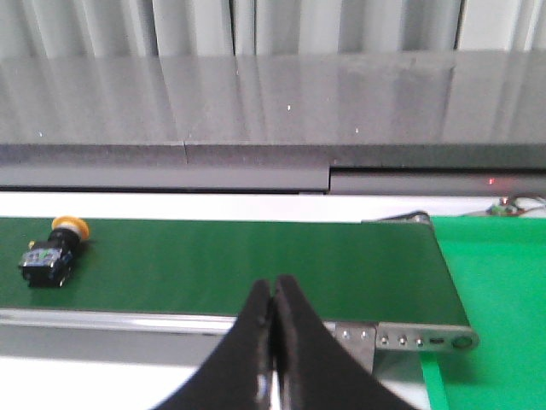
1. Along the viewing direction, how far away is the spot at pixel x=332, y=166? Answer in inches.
25 in
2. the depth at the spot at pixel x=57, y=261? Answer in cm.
41 cm
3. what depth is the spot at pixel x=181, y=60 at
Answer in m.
1.11 m
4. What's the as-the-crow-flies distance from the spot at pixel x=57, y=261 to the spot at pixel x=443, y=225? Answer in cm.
45 cm
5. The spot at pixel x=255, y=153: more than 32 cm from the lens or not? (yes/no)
yes
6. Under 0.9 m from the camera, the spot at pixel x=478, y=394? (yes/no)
yes
